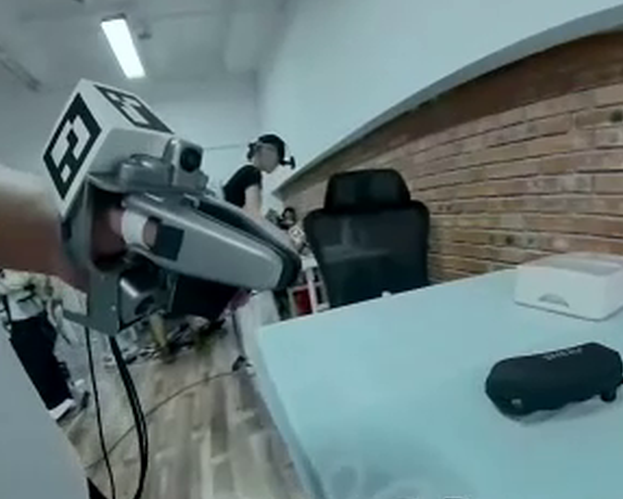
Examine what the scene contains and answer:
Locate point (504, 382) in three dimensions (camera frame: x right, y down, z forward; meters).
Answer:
(0.180, 0.123, 0.257)

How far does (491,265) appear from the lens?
3.573ft

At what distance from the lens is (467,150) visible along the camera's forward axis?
117.4cm

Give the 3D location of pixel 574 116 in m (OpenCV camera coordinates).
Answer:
(0.669, -0.420, 0.724)

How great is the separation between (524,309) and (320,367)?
419 mm

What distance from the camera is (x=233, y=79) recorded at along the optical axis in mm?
4589

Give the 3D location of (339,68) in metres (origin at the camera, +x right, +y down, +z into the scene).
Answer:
(0.110, -1.068, 1.958)

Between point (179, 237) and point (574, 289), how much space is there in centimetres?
59.8

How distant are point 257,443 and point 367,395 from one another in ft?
4.44

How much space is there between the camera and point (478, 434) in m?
0.24

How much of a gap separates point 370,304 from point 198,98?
4.56 m

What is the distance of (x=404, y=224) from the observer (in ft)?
4.38

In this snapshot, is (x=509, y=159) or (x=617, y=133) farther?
(x=509, y=159)

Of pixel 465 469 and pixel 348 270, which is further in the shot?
pixel 348 270

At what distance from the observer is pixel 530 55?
0.82m

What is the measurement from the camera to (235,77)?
459.7 cm

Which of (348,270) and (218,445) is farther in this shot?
(218,445)

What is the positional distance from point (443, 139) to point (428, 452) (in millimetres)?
1313

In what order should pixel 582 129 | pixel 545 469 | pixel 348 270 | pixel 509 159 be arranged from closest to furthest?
pixel 545 469
pixel 582 129
pixel 509 159
pixel 348 270

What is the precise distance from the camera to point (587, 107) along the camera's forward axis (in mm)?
681

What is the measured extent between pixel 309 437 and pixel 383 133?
173.8 cm

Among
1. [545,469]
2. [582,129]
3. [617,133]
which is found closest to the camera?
[545,469]

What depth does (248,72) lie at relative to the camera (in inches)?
182.71
